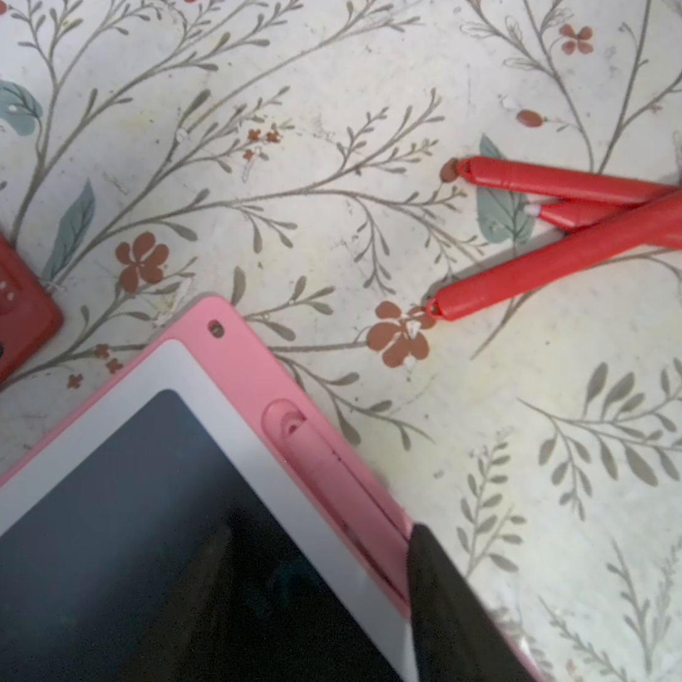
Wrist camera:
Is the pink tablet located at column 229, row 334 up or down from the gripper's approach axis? up
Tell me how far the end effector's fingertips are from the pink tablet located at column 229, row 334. 5.2 centimeters
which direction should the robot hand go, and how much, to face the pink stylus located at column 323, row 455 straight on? right: 0.2 centimeters, up: 1.0 centimeters
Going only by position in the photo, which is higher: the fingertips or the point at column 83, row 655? the fingertips
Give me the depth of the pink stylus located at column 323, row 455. 10.4 centimeters
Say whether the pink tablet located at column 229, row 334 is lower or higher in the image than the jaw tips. higher
